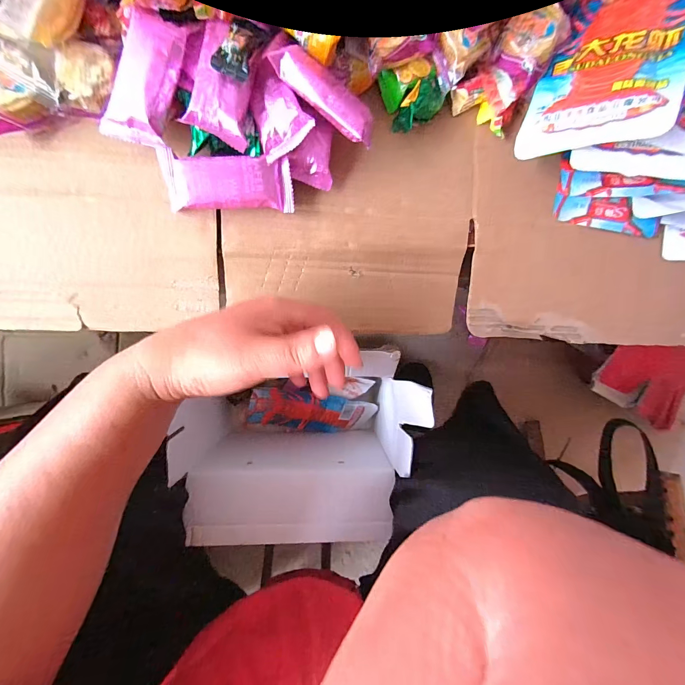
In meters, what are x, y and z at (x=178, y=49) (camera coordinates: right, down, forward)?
(-0.116, -0.207, 0.234)

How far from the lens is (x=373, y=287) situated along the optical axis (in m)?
0.32

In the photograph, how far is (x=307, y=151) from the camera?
0.27 meters

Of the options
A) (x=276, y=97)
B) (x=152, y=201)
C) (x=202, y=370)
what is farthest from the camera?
(x=152, y=201)

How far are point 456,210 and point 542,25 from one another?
145 mm

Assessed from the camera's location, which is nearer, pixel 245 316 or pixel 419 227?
pixel 245 316

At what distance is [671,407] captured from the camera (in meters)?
0.76

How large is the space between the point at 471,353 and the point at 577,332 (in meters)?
0.45

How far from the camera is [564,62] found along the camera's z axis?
0.27 meters

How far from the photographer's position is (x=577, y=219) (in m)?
0.31

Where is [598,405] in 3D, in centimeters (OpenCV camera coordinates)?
(59.7, 14.7, 77.3)

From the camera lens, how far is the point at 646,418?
2.434 ft

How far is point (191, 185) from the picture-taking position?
254 millimetres

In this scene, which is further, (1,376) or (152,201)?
(1,376)

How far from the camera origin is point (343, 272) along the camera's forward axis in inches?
12.11

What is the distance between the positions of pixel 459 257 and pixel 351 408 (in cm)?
31.2

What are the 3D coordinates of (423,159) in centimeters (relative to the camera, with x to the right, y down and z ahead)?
(7.2, -16.3, 29.5)

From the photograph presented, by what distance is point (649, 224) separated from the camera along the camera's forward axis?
1.002 feet

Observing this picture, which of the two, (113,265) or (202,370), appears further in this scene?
(113,265)

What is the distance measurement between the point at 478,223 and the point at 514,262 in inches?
2.08

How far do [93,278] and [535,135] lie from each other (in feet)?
1.27

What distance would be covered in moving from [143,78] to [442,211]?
0.822 ft

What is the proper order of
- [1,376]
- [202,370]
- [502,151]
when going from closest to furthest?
[202,370]
[502,151]
[1,376]
